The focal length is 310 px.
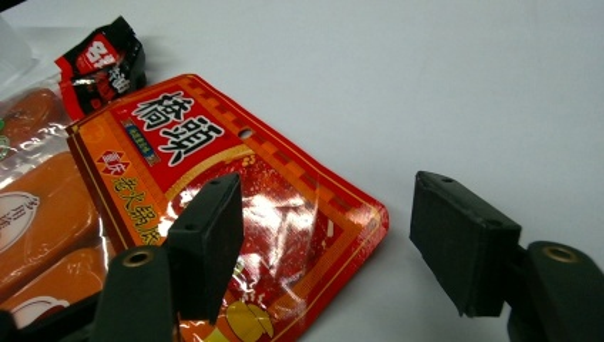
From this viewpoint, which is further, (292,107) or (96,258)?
(292,107)

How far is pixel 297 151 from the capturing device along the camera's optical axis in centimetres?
14.9

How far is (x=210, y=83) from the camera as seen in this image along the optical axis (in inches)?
8.30

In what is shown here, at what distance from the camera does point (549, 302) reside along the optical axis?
5.0 cm

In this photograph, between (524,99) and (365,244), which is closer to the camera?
(365,244)

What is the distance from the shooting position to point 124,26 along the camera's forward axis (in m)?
0.250

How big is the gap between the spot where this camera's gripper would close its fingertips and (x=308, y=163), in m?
0.032

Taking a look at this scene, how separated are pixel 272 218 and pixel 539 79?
0.136 metres

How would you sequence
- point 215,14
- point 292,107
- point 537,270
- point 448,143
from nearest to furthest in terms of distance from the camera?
point 537,270
point 448,143
point 292,107
point 215,14

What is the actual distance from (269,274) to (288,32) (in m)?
0.176

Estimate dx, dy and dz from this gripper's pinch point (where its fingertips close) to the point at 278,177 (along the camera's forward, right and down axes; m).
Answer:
(0.027, -0.019, -0.004)

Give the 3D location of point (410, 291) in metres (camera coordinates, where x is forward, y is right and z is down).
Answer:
(0.105, 0.037, 0.041)

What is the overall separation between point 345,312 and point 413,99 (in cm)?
10.6

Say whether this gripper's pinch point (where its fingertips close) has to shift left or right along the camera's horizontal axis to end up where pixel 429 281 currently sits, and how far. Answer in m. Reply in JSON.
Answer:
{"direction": "right", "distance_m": 0.035}

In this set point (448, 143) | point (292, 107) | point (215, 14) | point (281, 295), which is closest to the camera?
point (281, 295)

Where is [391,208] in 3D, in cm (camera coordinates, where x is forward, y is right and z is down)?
(12.4, 3.6, 1.5)

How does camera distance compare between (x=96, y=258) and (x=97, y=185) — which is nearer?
(x=96, y=258)

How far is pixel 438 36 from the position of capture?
6.97 inches

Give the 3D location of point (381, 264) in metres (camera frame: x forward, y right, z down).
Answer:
(0.113, 0.029, 0.034)

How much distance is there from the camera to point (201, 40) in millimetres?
250

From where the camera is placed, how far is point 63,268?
0.123 meters

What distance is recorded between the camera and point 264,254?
11.7 centimetres

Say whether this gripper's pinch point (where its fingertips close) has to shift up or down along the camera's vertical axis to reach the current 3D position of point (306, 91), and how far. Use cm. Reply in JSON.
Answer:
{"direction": "up", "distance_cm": 5.2}

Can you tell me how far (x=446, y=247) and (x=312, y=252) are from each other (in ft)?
0.167

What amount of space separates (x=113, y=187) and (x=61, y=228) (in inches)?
1.03

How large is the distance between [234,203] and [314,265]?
0.140 ft

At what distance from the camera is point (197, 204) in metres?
0.077
